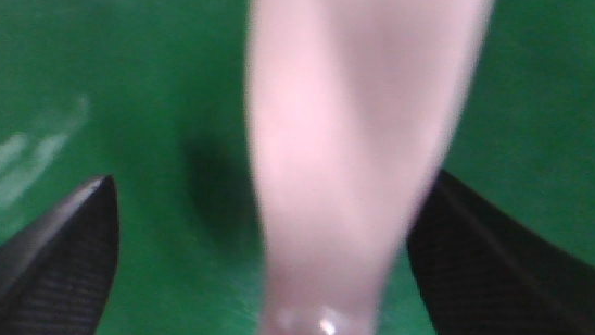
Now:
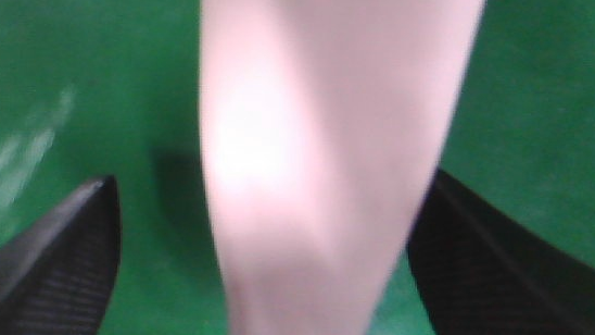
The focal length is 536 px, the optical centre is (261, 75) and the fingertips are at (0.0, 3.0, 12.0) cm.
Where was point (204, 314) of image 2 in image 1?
[227, 304]
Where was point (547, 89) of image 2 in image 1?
[550, 86]
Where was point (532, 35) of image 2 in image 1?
[536, 34]
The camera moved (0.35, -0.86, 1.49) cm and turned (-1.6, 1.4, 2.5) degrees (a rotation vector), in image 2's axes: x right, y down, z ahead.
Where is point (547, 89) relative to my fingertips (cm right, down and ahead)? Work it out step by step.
Match in image 1: (550, 86)
Lens distortion: small
Corrected for the turn = (550, 86) rotated by (1.6, -1.4, -2.5) degrees = (533, 59)
Shift in y = 59 - 89 = -30 px
Pixels from centre = 59 - 75 = -16 px
Depth = (focal length · move down - pixels from centre · move ahead) / shift = (536 · (-0.86) - (-16) · 1.49) / (-30) = (-460.96 - (-23.84)) / (-30) = -437.12 / (-30) = 14.6 cm
Right of the camera = (x - centre x) · depth / focal length = (547 - 261) · 14.6 / 536 = 7.8 cm
Down from the camera = (y - centre y) · depth / focal length = (89 - 75) · 14.6 / 536 = 0.4 cm
From the fingertips = (right, down, depth) - fingertips = (7.8, 0.4, 14.6) - (0.0, 3.0, 12.0) = (7.8, -2.6, 2.6) cm
Would closing now pinch that exact spot? no
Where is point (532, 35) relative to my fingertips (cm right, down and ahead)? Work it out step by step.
Match in image 1: (536, 34)
Lens distortion: small
Corrected for the turn = (536, 34) rotated by (1.6, -1.4, -2.5) degrees = (518, 8)
Shift in y = 8 - 35 = -27 px
Pixels from centre = 8 - 75 = -67 px
Depth = (focal length · move down - pixels from centre · move ahead) / shift = (536 · (-0.86) - (-67) · 1.49) / (-27) = (-460.96 - (-99.83)) / (-27) = -361.13 / (-27) = 13.4 cm
Right of the camera = (x - centre x) · depth / focal length = (532 - 261) · 13.4 / 536 = 6.8 cm
Down from the camera = (y - centre y) · depth / focal length = (35 - 75) · 13.4 / 536 = -1.0 cm
From the fingertips = (right, down, depth) - fingertips = (6.8, -1.0, 13.4) - (0.0, 3.0, 12.0) = (6.8, -4.0, 1.4) cm
Would closing now pinch that exact spot? no
